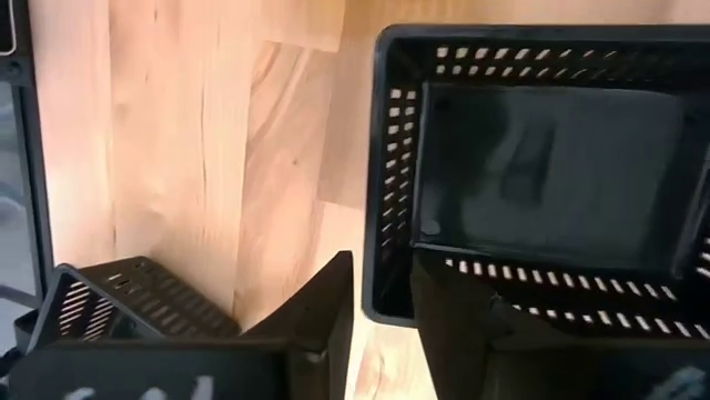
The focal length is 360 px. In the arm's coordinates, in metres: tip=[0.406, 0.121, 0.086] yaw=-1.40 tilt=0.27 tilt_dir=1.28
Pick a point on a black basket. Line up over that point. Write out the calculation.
Black basket: pixel (119, 299)
Going straight down, the gripper lands at: (407, 209)
Error right in the image ≈ -0.149 m
Error up in the image ≈ -0.053 m
Image right, in the arm's axes = (cos(yaw), sin(yaw)) = (cos(-1.40), sin(-1.40)) = (0.170, -0.985)
Image up, in the arm's axes = (-sin(yaw), cos(yaw)) = (0.985, 0.170)
Move = error right · image right + error up · image up = -0.149 · (0.170, -0.985) + (-0.053) · (0.985, 0.170) = (-0.078, 0.138) m
Goal = tip + move = (0.406, 0.121) + (-0.078, 0.138) = (0.328, 0.259) m
Distance to move = √((-0.078)² + 0.138²) = 0.159 m
Lined up already (within 0.02 m)? 0.159 ≥ 0.02, so no
